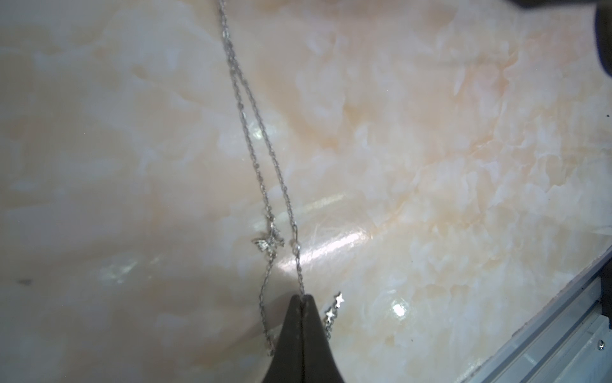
Compared with the fingertips, the butterfly charm at (x=268, y=243) sits off to the side by 0.015 metres left.
Measured along the approach axis, the fingertips are short of the butterfly charm at (x=268, y=243) by 0.010 metres.
To line the gripper up with the butterfly charm at (x=268, y=243) in its own frame, it must move 0.026 metres up.
